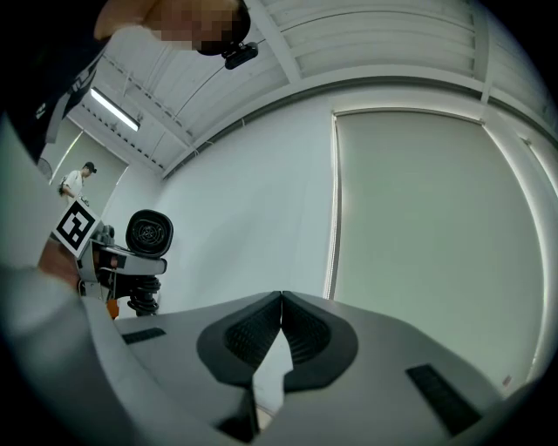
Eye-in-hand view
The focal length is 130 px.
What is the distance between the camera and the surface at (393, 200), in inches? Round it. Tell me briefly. The depth at the surface at (393, 200) is 20 inches.
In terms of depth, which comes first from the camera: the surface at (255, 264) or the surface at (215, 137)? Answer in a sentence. Of the surface at (255, 264) and the surface at (215, 137), the one in front from the camera's view is the surface at (255, 264).
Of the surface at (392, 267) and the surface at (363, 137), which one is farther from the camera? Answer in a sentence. Seen from the camera, of the surface at (363, 137) and the surface at (392, 267) the further one is the surface at (363, 137).
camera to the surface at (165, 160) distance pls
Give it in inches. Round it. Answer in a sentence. In this image, the depth of the surface at (165, 160) is roughly 89 inches.
